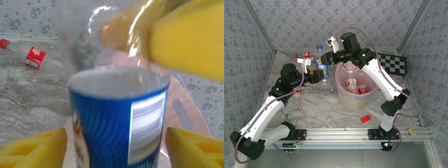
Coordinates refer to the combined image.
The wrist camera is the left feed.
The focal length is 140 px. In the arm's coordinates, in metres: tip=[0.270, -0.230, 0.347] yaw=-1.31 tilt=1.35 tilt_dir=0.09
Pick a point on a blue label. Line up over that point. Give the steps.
Blue label: pixel (105, 133)
Spot straight below the gripper: (115, 135)
Offset right in the image: about -0.020 m
Offset up in the image: about -0.013 m
Image right, in the arm's axes = (cos(yaw), sin(yaw)) = (cos(-1.31), sin(-1.31)) = (0.258, -0.966)
Image up, in the arm's axes = (-sin(yaw), cos(yaw)) = (0.966, 0.258)
Move = offset right * image right + offset up * image up = -0.020 * (0.258, -0.966) + (-0.013) * (0.966, 0.258) = (-0.018, 0.016) m
Goal = tip + move = (0.270, -0.230) + (-0.018, 0.016) = (0.252, -0.214) m
Length of the move = sqrt((-0.018)^2 + 0.016^2) = 0.024 m
Lined up before moving (within 0.02 m)? 0.024 >= 0.02, so no
